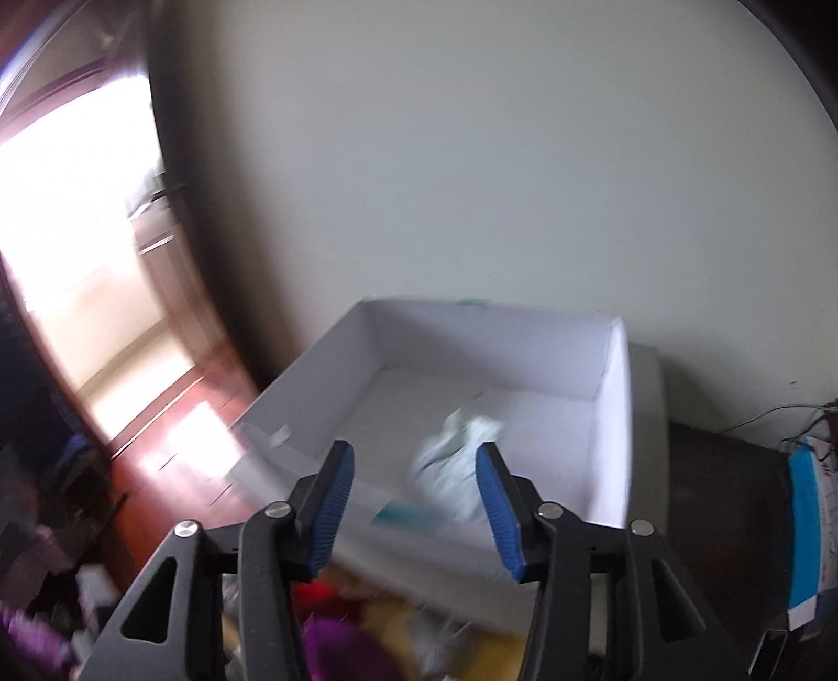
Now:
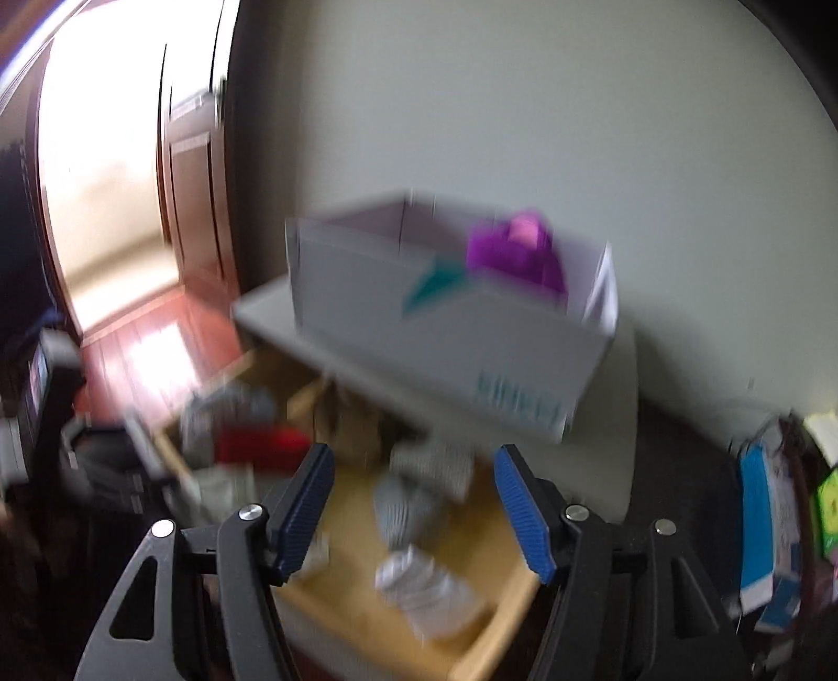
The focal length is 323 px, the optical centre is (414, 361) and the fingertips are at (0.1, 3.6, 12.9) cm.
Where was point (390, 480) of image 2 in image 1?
[421, 616]
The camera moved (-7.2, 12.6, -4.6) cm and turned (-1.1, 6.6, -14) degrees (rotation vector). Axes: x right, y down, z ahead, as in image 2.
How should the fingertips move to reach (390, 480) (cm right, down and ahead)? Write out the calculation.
Match in image 1: (421, 616)
Lens distortion: too large to triangulate
Depth by eye ≈ 31.7 cm
Right of the camera ≈ -2.4 cm
Down from the camera ≈ 12.3 cm
Offset = (right, down, depth) − fingertips = (-2.4, 12.3, 31.7) − (0.1, 3.6, 12.9) = (-2.5, 8.7, 18.8) cm
Between the fingers? no
